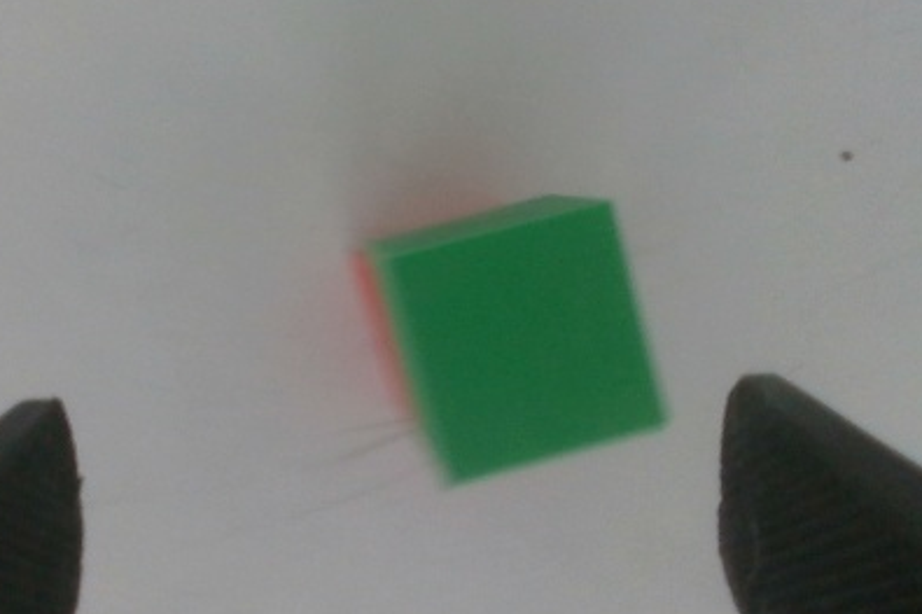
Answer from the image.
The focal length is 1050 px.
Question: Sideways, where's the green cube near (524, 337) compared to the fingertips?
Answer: 25 millimeters right.

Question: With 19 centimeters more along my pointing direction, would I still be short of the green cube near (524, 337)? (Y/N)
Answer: N.

